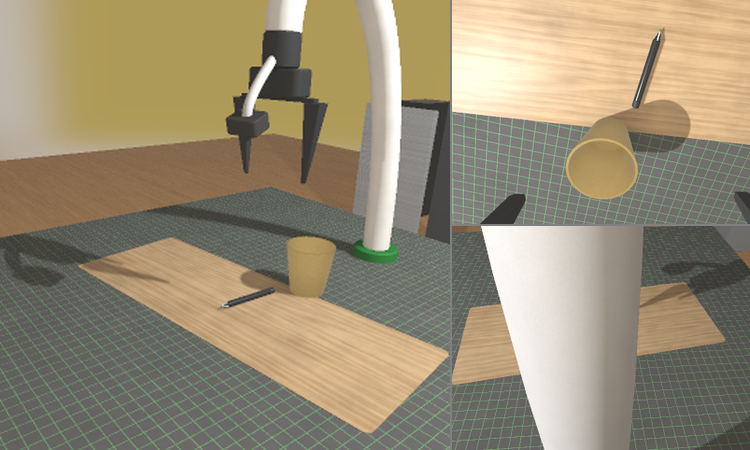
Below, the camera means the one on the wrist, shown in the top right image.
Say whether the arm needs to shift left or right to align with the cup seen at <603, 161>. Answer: Left.
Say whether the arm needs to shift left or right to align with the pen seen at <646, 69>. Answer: Right.
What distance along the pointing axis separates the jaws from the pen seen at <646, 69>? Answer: 20.2 cm.
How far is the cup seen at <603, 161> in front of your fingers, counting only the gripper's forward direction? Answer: 18.6 cm.
